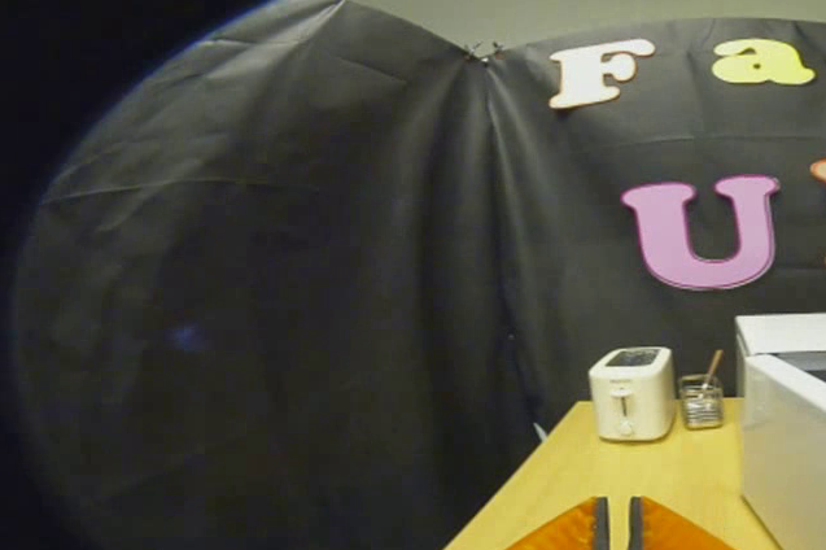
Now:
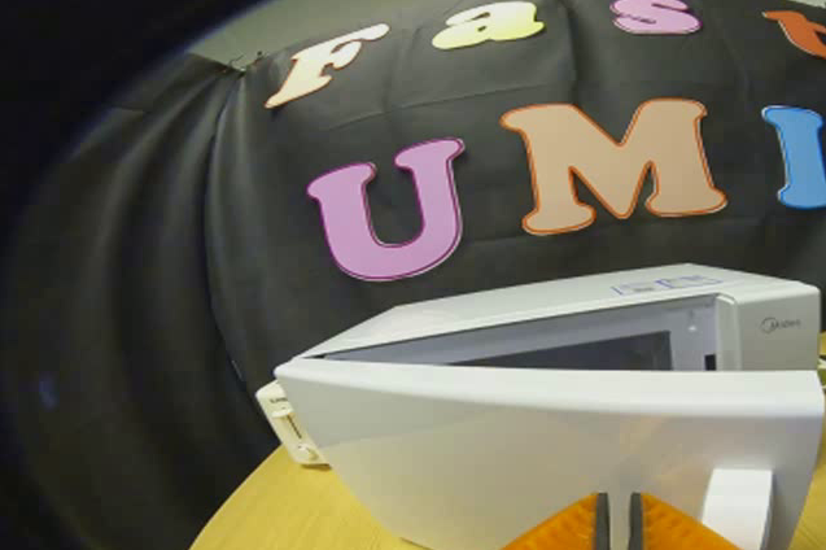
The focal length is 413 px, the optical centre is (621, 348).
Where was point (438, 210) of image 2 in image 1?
[754, 237]
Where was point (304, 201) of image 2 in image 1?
[612, 206]
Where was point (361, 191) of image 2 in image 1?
[681, 208]
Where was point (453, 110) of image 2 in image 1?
[760, 149]
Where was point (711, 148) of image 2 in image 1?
out of view
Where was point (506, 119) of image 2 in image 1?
[815, 168]
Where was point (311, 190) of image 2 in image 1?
[627, 198]
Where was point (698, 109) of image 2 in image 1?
out of view
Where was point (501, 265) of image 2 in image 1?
[800, 290]
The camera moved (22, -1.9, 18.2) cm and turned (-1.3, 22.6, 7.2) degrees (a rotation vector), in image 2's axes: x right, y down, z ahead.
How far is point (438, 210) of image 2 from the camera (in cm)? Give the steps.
In image 1: (754, 237)
Lens distortion: too large to triangulate
Depth by eye ≈ 59.8 cm
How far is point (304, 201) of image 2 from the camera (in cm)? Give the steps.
In image 1: (612, 206)
Lens distortion: too large to triangulate
Depth by eye ≈ 52.9 cm
